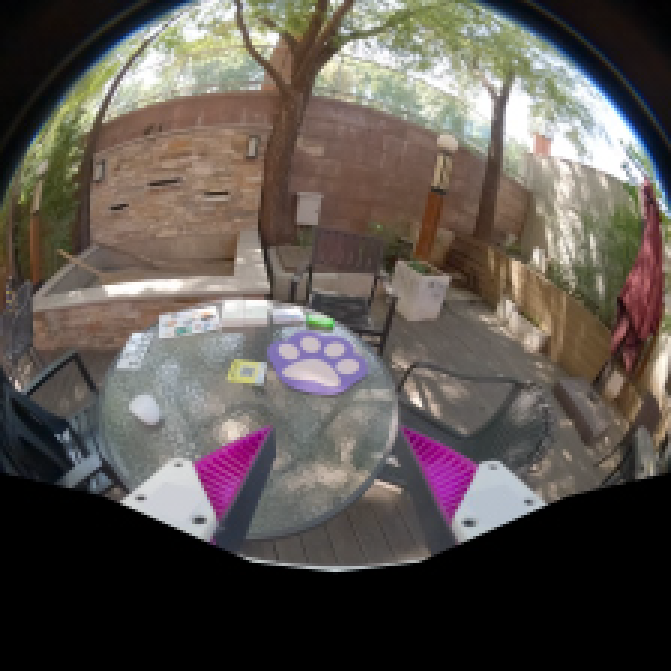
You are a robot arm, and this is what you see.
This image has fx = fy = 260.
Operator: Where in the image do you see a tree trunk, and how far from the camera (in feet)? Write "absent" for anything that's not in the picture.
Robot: <283, 151>, 8 ft
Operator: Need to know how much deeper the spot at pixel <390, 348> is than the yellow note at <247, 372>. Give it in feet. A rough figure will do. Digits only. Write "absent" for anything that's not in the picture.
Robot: 5
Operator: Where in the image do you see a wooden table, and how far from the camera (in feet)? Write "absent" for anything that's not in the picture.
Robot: absent
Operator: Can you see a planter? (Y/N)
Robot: Y
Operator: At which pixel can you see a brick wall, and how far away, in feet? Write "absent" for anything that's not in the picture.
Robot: <181, 181>, 8 ft
